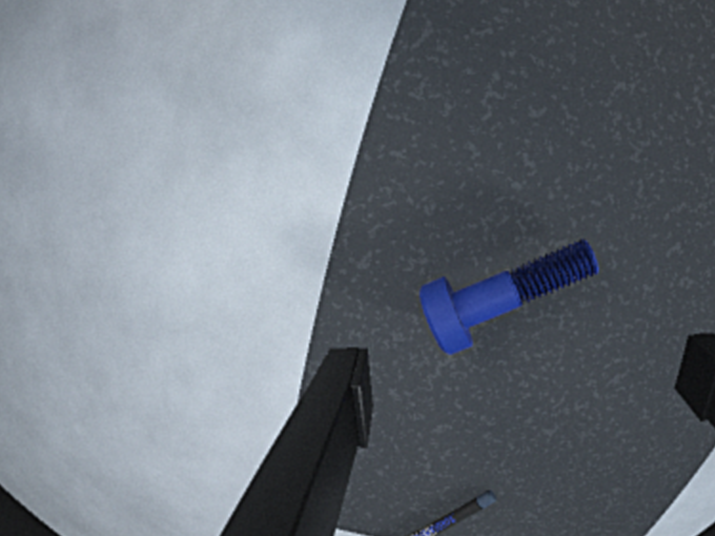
The camera depth at the bolt at 500,292 is sixteen centimetres.
Ranking the pen at 439,525 and the spot at 12,439 by depth, the farther comes out as the spot at 12,439.
Measured from the camera, the spot at 6,155 is twenty centimetres away.
The distance from the camera to the spot at 264,426 is twenty-three centimetres.
Relative to the camera, the spot at 462,411 sits at a depth of twenty-one centimetres.
The spot at 39,226 is at a depth of twenty-one centimetres.
